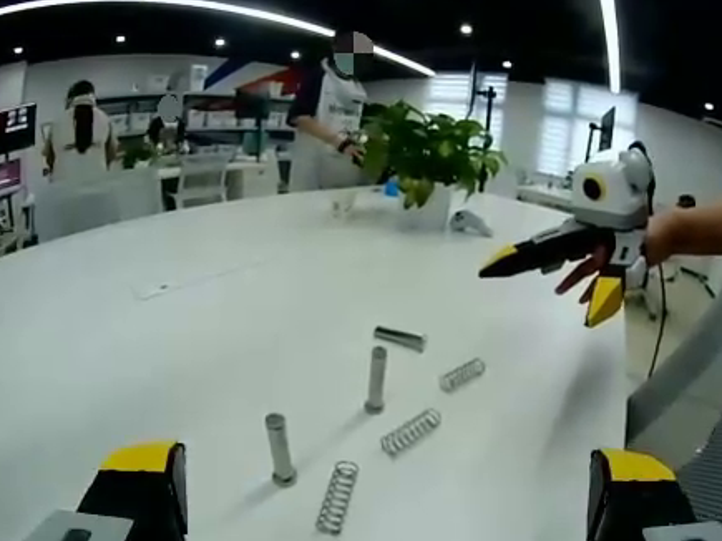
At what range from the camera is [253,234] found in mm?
771

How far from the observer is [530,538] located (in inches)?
5.85

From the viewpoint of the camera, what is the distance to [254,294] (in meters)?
0.470

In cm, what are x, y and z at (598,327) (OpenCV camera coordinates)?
(34.2, 8.0, 42.0)

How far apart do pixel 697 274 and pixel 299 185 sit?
17.380 ft

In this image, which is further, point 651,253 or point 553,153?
point 553,153

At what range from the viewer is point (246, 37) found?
4375 millimetres

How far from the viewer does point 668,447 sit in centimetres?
19.5

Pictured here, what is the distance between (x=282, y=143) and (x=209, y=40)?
213.3 cm

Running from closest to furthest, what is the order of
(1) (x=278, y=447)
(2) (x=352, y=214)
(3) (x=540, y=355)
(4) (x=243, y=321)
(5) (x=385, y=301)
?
(1) (x=278, y=447) → (3) (x=540, y=355) → (4) (x=243, y=321) → (5) (x=385, y=301) → (2) (x=352, y=214)

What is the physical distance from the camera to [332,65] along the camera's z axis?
1406mm

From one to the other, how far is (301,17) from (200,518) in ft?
15.801

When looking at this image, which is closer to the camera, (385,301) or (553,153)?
(385,301)

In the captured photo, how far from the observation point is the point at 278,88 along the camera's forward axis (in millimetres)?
4843

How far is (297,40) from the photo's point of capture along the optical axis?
4.624m

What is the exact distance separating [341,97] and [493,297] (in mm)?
1270

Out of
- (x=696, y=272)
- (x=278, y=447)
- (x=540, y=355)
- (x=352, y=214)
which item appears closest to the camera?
(x=278, y=447)

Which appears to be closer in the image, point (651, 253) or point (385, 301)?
point (651, 253)

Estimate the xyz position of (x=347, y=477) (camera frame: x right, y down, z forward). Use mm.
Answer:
(-11, 132, 198)

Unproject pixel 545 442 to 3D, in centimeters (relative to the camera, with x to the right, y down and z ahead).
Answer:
(14.5, 13.7, 22.8)

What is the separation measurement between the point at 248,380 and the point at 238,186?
3017mm

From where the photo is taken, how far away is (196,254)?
0.622 m

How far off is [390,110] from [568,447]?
0.867 metres
